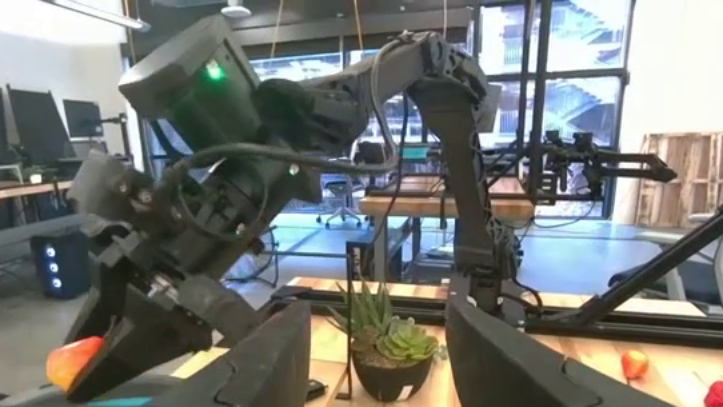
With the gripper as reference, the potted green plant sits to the right.
